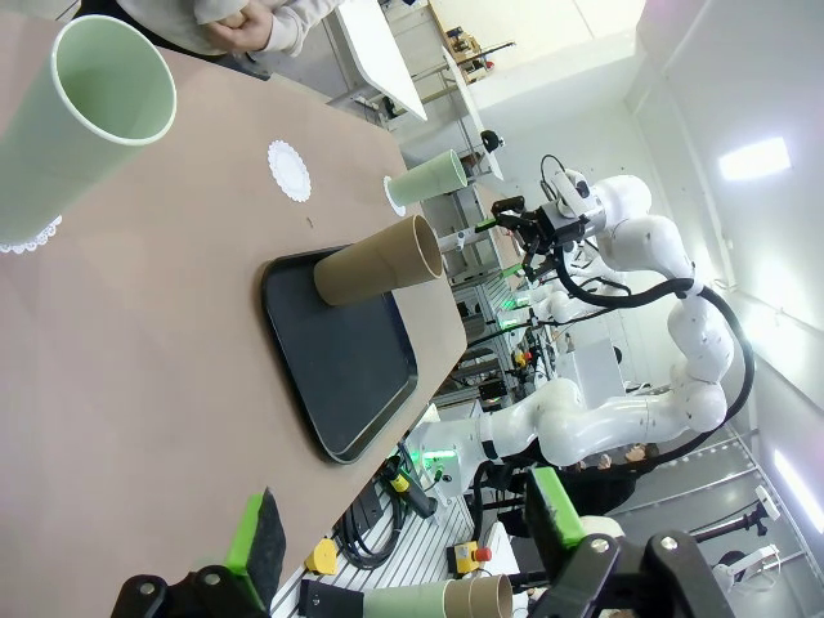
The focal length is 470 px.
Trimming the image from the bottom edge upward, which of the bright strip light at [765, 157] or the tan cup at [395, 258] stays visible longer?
the bright strip light
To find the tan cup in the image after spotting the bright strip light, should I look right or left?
left
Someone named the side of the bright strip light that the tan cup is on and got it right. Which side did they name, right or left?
left
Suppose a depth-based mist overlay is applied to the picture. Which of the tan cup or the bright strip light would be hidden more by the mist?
the bright strip light
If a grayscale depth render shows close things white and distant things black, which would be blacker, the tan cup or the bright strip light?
the bright strip light
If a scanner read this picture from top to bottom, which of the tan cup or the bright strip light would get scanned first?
the bright strip light
